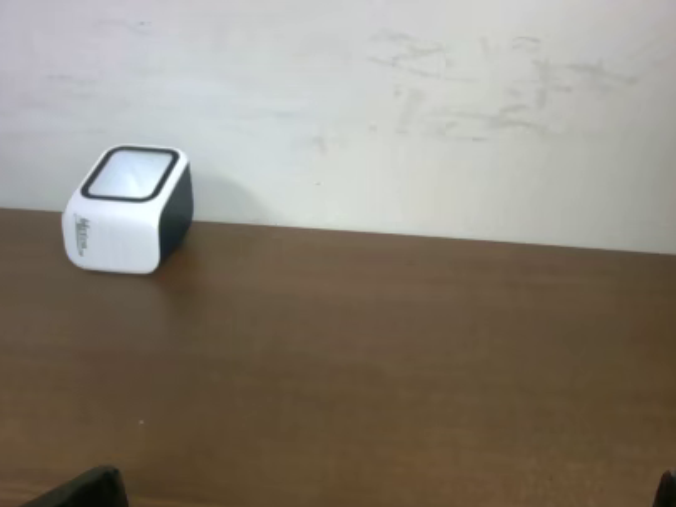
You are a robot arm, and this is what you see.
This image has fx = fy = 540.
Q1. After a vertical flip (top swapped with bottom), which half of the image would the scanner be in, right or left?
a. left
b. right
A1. a.

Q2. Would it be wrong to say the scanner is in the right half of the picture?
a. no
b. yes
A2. b.

